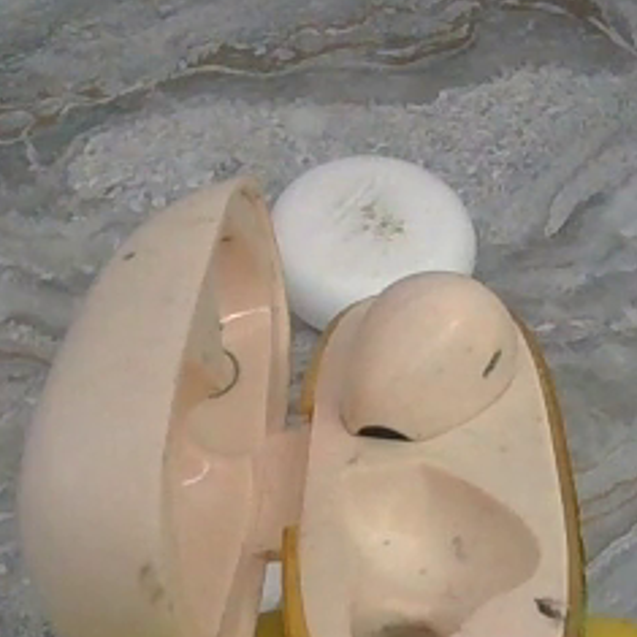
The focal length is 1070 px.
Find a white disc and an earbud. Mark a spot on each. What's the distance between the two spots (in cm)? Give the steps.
White disc: at (364, 223), depth: about 24.5 cm
Earbud: at (437, 345), depth: about 8.3 cm
Difference in the image plane: about 2.3 cm
Depth difference = 24.5 - 8.3 = 16.2 cm
Straight-line distance = sqrt(difference in the image plane^2 + depth difference^2) = sqrt(2.3^2 + 16.2^2) = 16.4 cm
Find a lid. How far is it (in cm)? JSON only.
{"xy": [147, 508], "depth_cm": 6.5}
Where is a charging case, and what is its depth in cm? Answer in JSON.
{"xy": [432, 551], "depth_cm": 8.0}
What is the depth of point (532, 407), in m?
0.086
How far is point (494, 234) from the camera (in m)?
0.273
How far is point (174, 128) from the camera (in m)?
0.288
